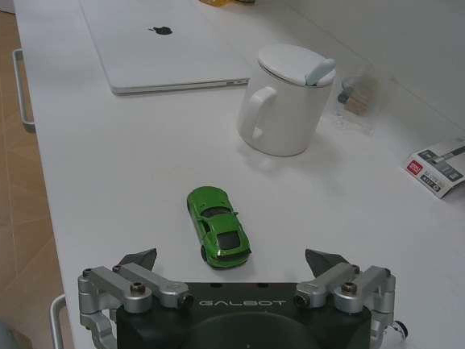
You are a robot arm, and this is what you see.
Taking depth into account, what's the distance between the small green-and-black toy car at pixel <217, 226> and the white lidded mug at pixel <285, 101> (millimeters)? ~147 millimeters.
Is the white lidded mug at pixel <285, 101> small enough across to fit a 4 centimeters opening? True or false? False.
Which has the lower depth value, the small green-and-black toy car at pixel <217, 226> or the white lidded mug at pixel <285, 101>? The small green-and-black toy car.
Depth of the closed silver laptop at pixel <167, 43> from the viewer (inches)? ~19.1 inches.
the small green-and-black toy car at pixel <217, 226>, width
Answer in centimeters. ~3.8 centimeters.
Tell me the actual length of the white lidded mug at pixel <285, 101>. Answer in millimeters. ~124 millimeters.
